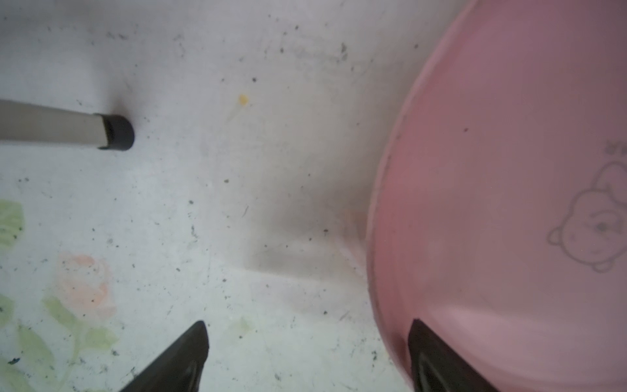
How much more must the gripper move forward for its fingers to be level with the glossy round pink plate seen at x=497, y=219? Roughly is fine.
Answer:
19 millimetres.
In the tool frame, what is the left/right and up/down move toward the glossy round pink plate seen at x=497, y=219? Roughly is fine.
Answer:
Right 83 millimetres and up 41 millimetres.
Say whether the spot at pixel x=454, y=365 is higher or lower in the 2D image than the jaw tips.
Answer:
Lower.
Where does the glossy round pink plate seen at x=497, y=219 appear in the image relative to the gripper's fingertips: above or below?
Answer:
Above.
